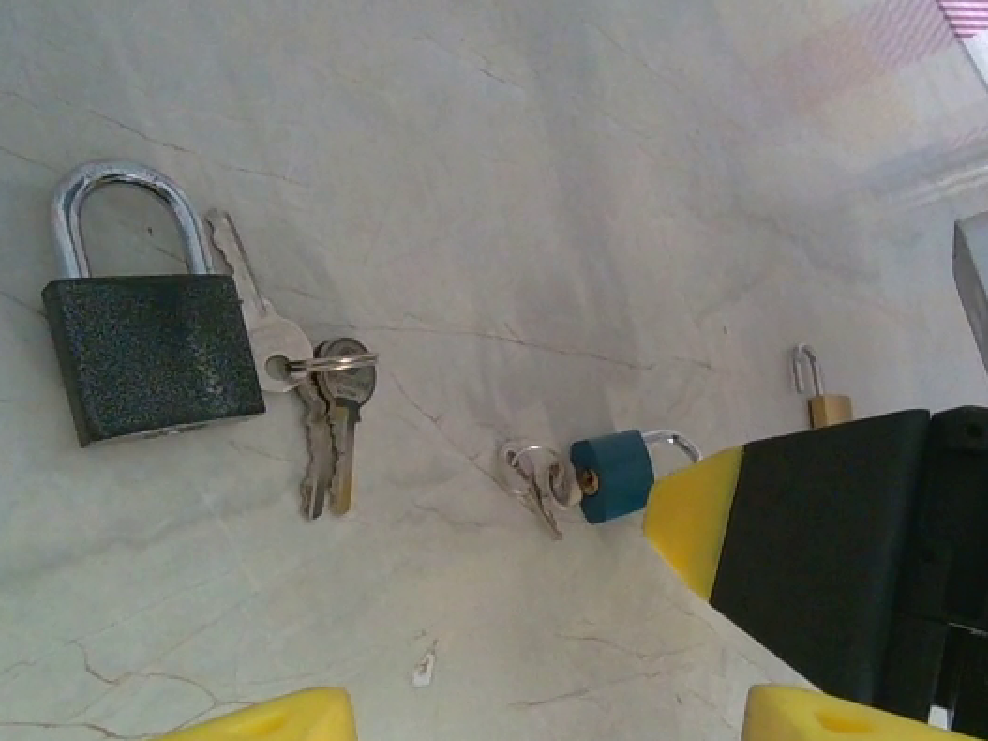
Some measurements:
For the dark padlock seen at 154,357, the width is 3.2 cm.
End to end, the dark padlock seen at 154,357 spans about 5.1 cm.
